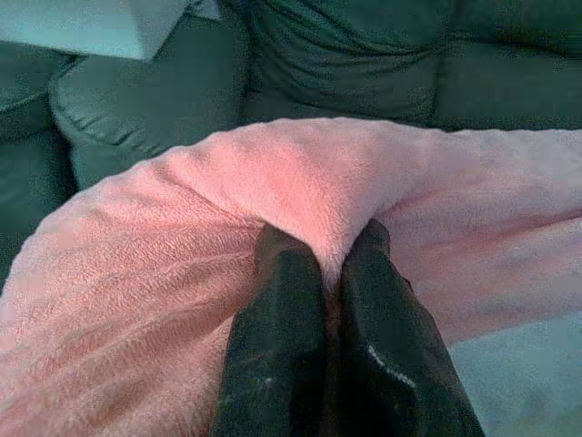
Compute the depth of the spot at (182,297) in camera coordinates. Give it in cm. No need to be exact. Depth: 9 cm.
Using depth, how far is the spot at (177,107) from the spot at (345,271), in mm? Just about 483 mm.
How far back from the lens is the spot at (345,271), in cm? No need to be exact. 7 cm from the camera.
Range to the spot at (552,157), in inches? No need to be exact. Maybe 6 in.
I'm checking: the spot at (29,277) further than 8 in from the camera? no
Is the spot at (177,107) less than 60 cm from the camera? yes
